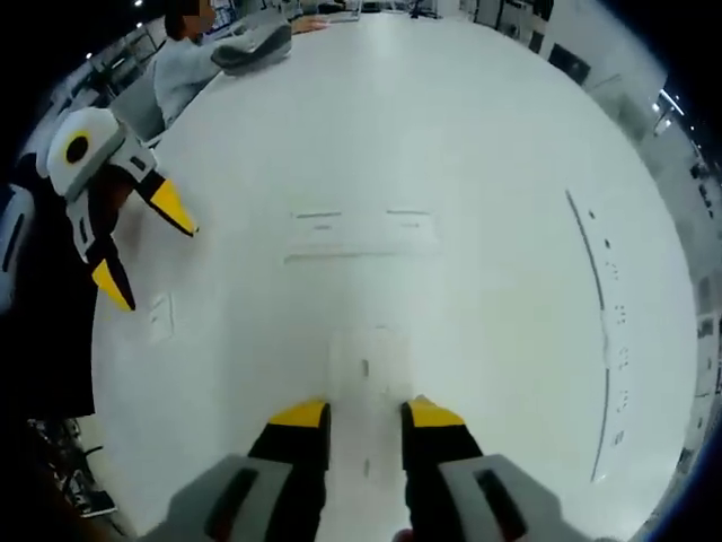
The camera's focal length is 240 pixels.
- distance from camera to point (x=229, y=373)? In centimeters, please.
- 13.2 centimeters.
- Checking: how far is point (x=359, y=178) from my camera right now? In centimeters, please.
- 17.1 centimeters.
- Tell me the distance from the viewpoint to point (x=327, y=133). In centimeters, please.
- 19.1 centimeters.
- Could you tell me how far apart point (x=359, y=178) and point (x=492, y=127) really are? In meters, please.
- 0.178 meters.
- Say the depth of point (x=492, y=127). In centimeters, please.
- 19.5 centimeters.
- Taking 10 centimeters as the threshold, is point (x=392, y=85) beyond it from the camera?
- Yep.
